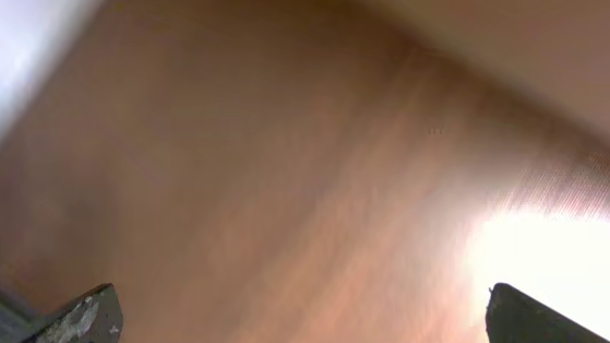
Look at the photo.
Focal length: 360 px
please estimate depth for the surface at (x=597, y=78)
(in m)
approximately 0.365 metres

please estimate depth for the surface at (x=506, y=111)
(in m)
approximately 0.439 metres

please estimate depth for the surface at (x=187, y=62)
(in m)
approximately 0.473 metres

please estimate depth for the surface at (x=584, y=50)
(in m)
approximately 0.345 metres

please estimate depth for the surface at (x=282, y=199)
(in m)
approximately 0.444 metres

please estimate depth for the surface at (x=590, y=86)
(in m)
approximately 0.379 metres

